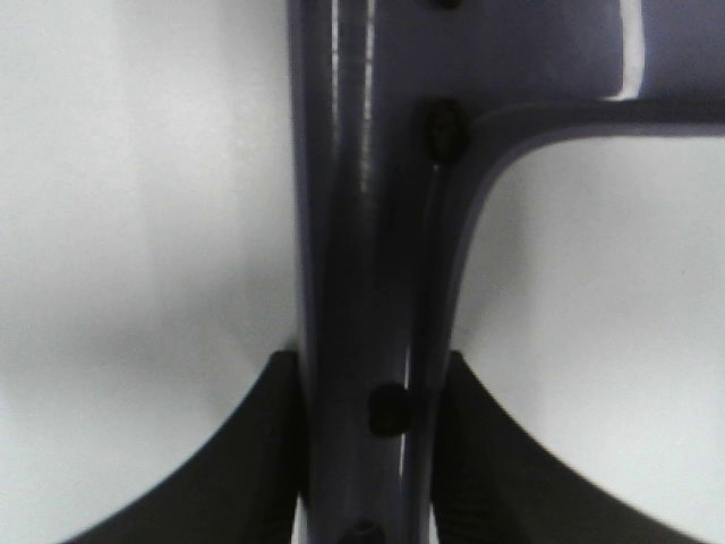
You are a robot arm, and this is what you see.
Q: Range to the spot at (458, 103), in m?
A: 0.111 m, roughly.
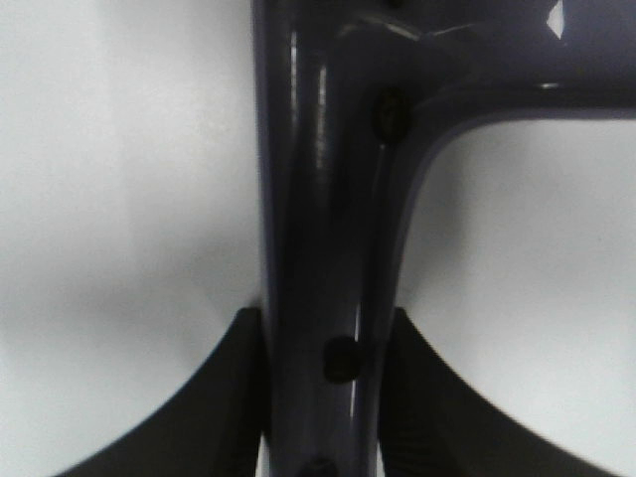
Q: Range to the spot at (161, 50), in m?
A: 0.097 m, roughly.
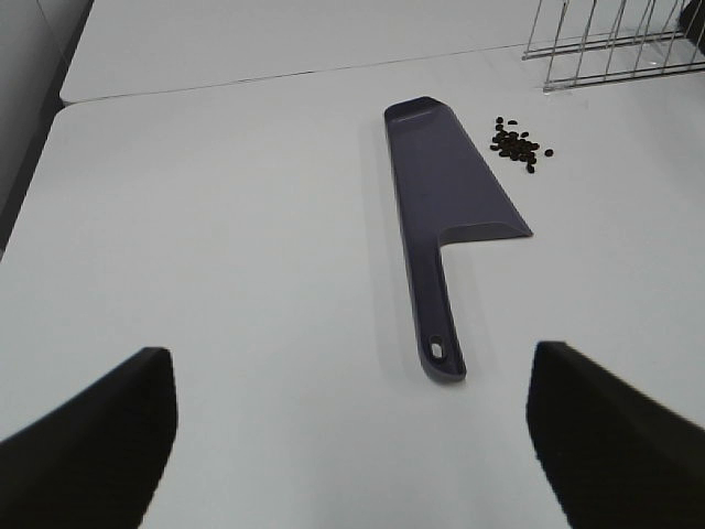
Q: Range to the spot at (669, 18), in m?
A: 0.698 m, roughly.
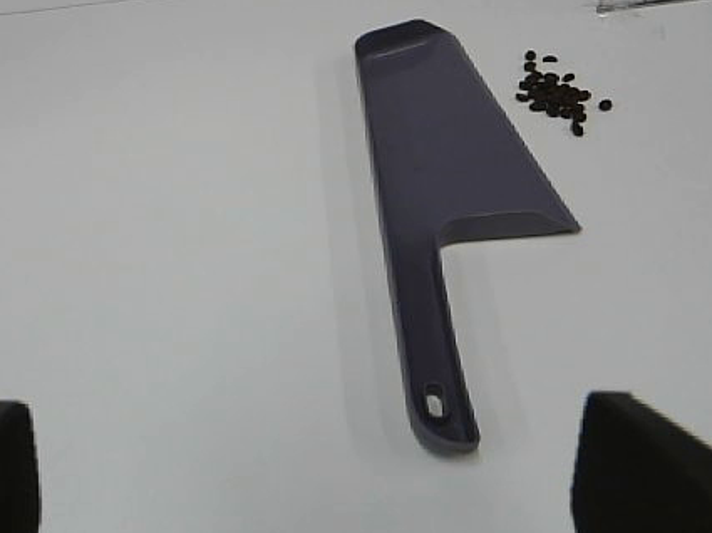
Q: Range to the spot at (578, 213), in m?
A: 0.499 m, roughly.
